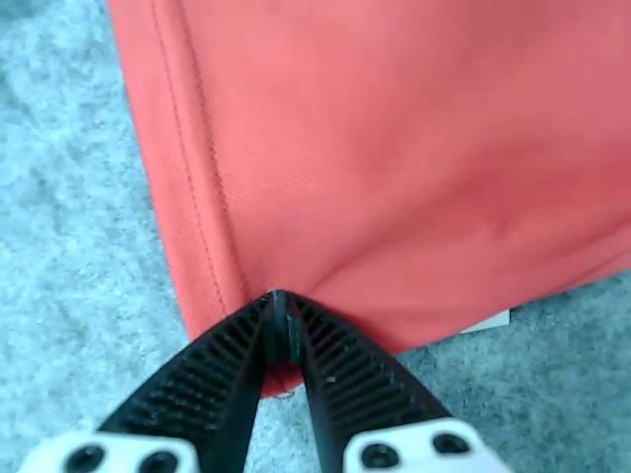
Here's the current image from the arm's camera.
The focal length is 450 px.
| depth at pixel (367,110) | 12.1 cm |
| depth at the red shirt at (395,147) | 12.1 cm |
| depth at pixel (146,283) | 13.0 cm |
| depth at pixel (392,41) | 11.9 cm |
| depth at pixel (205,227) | 12.2 cm |
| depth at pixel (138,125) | 12.3 cm |
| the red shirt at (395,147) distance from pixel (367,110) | 1.3 cm |
